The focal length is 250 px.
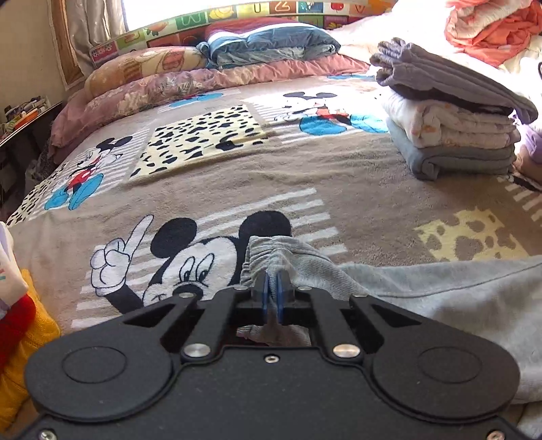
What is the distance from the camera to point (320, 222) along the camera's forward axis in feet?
0.838

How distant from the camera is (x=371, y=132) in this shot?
415 mm

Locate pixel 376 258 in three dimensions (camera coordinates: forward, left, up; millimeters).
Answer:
(213, -93, -36)

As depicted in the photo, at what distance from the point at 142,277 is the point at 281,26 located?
3.560 feet

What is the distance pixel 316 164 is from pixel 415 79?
0.180 meters

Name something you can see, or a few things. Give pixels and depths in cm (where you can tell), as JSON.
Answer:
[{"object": "pants", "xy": [271, 250]}, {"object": "Mickey Mouse blanket", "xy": [237, 176], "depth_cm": 34.2}]

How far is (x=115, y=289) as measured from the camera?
0.216 meters

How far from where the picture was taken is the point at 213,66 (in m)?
0.840

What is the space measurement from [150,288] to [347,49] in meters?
1.154

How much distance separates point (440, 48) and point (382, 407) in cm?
90.7

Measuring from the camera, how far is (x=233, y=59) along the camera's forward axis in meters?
0.825

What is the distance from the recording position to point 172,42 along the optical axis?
40.43 inches

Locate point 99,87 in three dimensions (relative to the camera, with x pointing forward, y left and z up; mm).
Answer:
(782, 737, 558)

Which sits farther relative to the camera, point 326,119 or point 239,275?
point 326,119

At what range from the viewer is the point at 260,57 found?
33.13 inches

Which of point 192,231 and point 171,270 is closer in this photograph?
point 171,270

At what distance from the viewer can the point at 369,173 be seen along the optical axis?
0.311m

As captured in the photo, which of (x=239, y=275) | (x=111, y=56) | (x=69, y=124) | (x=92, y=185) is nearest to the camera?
(x=239, y=275)
